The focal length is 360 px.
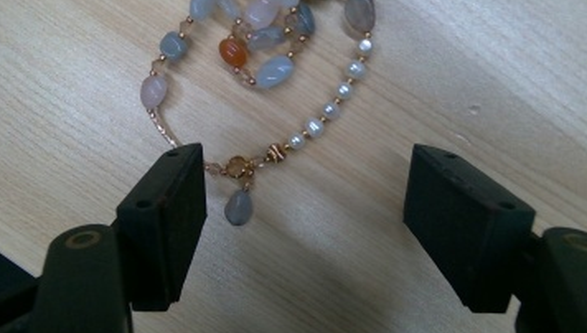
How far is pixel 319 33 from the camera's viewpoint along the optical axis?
10.8 centimetres

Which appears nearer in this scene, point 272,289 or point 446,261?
point 446,261

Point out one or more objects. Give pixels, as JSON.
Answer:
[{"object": "bead bracelet", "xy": [262, 33]}]

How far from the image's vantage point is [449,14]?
0.105 meters

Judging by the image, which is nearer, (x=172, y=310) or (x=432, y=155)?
(x=432, y=155)

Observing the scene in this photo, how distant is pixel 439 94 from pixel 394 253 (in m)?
0.050

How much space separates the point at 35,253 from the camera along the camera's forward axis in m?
0.124

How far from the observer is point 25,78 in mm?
116

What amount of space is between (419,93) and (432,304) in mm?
66

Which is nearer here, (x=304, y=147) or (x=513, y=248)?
(x=513, y=248)

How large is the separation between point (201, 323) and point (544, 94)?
0.425 feet

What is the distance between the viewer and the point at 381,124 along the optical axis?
110 mm

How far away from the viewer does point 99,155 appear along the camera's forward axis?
0.387ft

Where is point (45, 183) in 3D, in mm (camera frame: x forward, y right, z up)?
(121, -87, -6)

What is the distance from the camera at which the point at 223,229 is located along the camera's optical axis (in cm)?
11.8

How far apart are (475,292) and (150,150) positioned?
9.8 cm

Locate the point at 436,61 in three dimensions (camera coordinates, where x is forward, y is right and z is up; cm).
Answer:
(10.7, 4.2, 3.1)

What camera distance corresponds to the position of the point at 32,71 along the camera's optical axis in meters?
0.116
